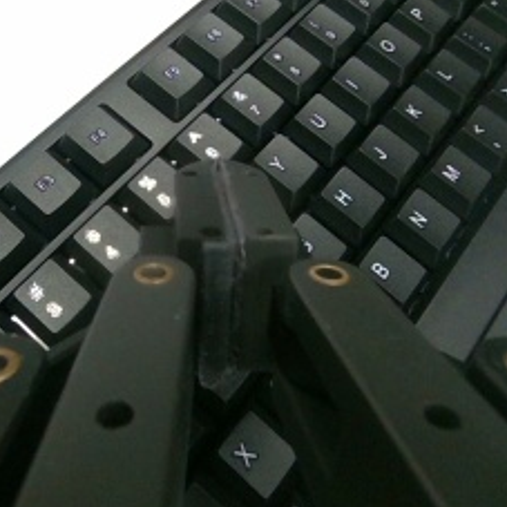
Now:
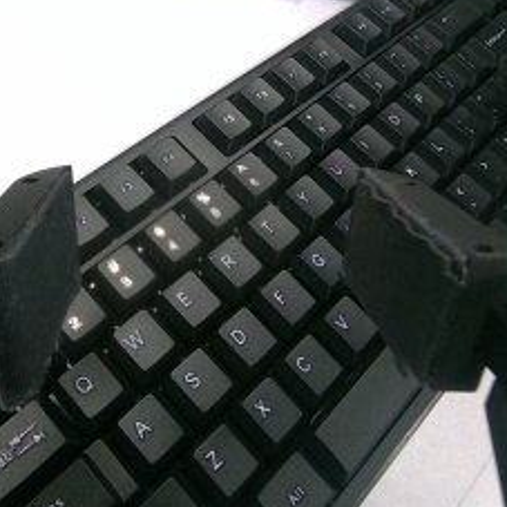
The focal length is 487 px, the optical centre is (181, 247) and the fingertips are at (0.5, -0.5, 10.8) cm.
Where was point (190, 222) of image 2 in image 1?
[134, 216]
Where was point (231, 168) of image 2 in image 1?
[180, 138]
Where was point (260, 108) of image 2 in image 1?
[213, 52]
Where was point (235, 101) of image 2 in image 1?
[180, 48]
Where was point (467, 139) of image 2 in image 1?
[484, 60]
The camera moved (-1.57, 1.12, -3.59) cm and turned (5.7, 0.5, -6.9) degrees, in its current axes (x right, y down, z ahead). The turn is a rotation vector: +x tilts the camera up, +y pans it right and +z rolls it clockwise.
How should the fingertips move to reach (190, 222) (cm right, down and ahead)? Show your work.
Same point in image 1: (134, 216)
Lens distortion: small
Without the rotation = (134, 216) rotated by (-5.7, -0.5, 6.9) degrees = (131, 259)
Shift in x = 131 − 190 = -59 px
Pixels from centre = 131 − 181 = -50 px
Depth = (focal length × move right − pixels from centre × move ahead) ÷ shift = (487 × (-1.57) − (-50) × (-3.59)) ÷ (-59) = (-764.59 − 179.5) ÷ (-59) = -944.09 ÷ (-59) = 16.0 cm
Right of the camera = (x − centre x) × depth ÷ focal length = (190 − 181) × 16.0 ÷ 487 = 0.3 cm
Down from the camera = (y − centre y) × depth ÷ focal length = (222 − 247) × 16.0 ÷ 487 = -0.8 cm
From the fingertips = (right, down, depth) − fingertips = (0.3, -0.8, 16.0) − (0.5, -0.5, 10.8) = (-0.2, -0.3, 5.2) cm
Is that point where the fingertips would close? no
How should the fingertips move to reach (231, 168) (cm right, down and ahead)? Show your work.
Same point in image 1: (180, 138)
Lens distortion: small
Without the rotation = (180, 138) rotated by (-5.7, -0.5, 6.9) degrees = (186, 188)
Shift in x = 186 − 231 = -45 px
Pixels from centre = 186 − 181 = 5 px
Depth = (focal length × move right − pixels from centre × move ahead) ÷ shift = (487 × (-1.57) − 5 × (-3.59)) ÷ (-45) = (-764.59 − (-17.95)) ÷ (-45) = -746.64 ÷ (-45) = 16.6 cm
Right of the camera = (x − centre x) × depth ÷ focal length = (231 − 181) × 16.6 ÷ 487 = 1.7 cm
Down from the camera = (y − centre y) × depth ÷ focal length = (168 − 247) × 16.6 ÷ 487 = -2.7 cm
From the fingertips = (right, down, depth) − fingertips = (1.7, -2.7, 16.6) − (0.5, -0.5, 10.8) = (1.2, -2.2, 5.8) cm
Is that point where the fingertips would close? no
